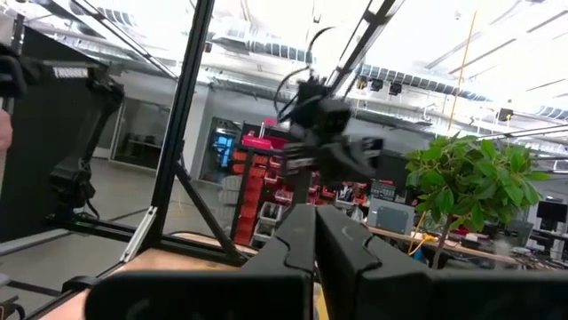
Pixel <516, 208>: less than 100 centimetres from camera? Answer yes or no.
Yes.
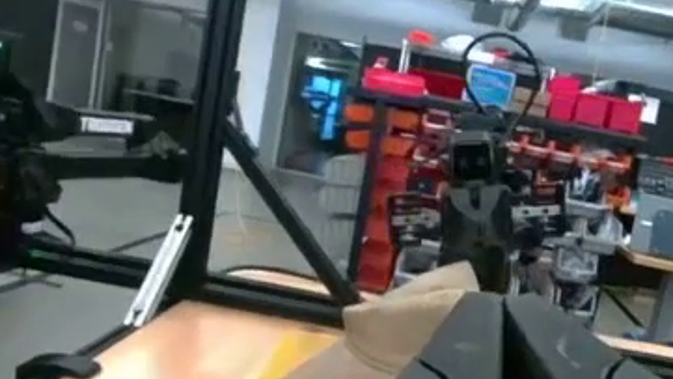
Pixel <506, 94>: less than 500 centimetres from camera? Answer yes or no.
Yes.
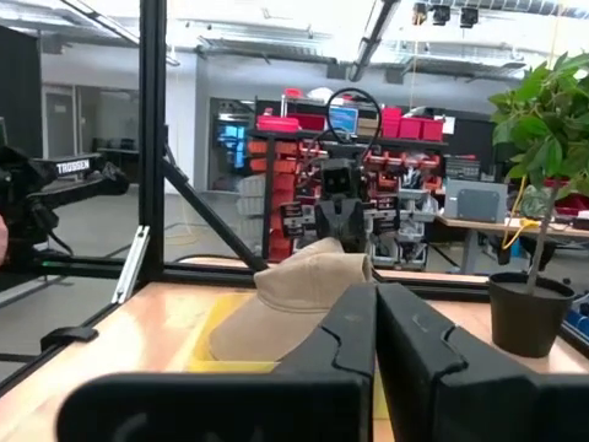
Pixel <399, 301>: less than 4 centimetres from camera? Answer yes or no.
No.
